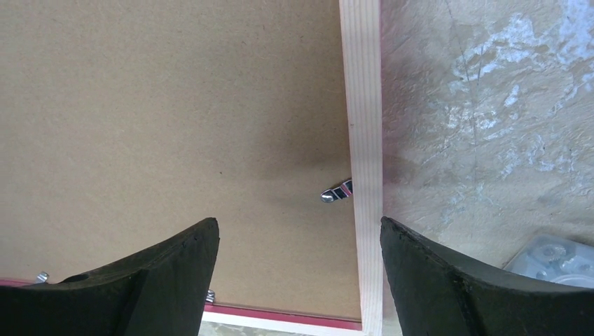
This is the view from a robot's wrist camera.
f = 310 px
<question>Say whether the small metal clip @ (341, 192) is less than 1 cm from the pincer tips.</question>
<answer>no</answer>
